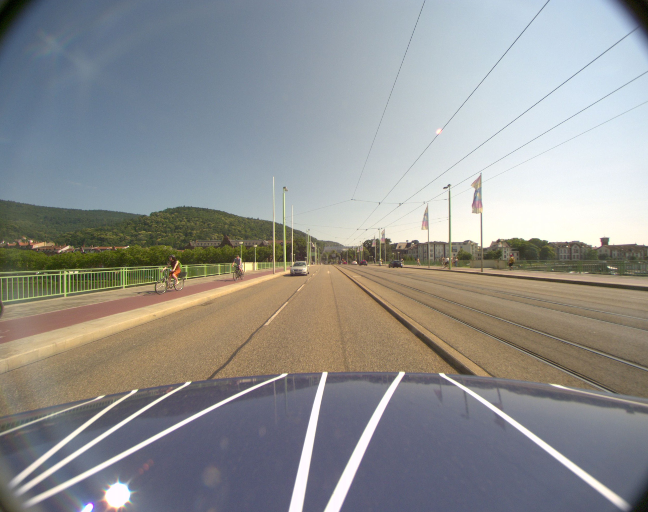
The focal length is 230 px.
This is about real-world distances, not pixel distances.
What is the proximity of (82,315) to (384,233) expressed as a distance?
60065 mm

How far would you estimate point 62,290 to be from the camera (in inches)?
339

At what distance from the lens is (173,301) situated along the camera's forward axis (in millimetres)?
8570

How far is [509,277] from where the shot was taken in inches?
732

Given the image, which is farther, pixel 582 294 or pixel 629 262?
pixel 629 262

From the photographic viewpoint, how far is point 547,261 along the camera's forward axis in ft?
68.0

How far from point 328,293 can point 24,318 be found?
968 centimetres

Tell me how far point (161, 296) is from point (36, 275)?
3645mm

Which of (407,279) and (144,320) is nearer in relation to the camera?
(144,320)

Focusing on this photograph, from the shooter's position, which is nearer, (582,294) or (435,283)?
(582,294)

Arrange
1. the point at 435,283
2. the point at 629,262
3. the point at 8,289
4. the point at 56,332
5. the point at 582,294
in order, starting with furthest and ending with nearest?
the point at 629,262, the point at 435,283, the point at 582,294, the point at 8,289, the point at 56,332

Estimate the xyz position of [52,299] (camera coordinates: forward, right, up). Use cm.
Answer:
(829, -993, -148)

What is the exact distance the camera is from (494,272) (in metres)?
22.1

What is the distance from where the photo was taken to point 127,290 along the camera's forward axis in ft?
37.9

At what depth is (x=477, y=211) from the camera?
22.5 metres

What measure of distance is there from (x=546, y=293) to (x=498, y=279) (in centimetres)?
784

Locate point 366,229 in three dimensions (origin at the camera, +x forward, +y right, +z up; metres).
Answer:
(28.92, 5.30, 3.69)

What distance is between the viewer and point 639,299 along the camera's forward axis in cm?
899

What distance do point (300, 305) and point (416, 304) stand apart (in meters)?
4.08

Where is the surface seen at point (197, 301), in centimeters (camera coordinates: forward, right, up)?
(867, -488, -162)

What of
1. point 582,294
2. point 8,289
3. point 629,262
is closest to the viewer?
point 8,289

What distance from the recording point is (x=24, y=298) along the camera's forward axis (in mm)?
7474

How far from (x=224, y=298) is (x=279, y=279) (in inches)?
374
